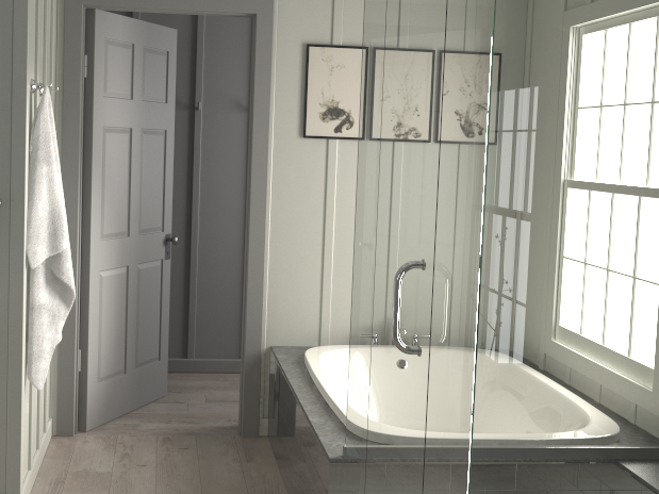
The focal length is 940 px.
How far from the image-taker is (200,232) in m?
5.93

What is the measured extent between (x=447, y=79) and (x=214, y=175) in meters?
3.94

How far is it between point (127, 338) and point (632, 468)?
3.45 metres

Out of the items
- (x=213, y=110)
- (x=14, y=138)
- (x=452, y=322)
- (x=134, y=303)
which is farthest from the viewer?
(x=213, y=110)

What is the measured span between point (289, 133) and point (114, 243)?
1.06 m

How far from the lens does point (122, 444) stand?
4539 mm

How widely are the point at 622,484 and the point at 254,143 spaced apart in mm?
2975

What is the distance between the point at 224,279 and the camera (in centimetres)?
599

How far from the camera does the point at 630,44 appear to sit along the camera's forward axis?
1867 mm

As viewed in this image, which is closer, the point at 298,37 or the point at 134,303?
the point at 298,37

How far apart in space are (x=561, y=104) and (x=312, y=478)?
1.99 m

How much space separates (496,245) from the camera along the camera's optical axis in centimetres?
187

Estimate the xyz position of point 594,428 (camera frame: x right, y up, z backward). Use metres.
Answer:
(0.53, -0.36, -1.94)

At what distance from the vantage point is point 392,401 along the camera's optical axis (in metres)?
2.52

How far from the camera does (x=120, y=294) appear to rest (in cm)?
488

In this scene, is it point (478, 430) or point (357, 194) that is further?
point (357, 194)

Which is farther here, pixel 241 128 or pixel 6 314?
pixel 241 128

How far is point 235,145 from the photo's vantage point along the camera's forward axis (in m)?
5.91

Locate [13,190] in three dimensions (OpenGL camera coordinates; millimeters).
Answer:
(-1189, 214, -3461)

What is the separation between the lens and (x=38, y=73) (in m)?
3.71

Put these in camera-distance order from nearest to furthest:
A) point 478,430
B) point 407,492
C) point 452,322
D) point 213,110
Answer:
point 478,430 → point 452,322 → point 407,492 → point 213,110

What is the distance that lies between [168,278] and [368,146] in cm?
274

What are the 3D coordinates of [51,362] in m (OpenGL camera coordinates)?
(-1.37, -0.57, -4.56)
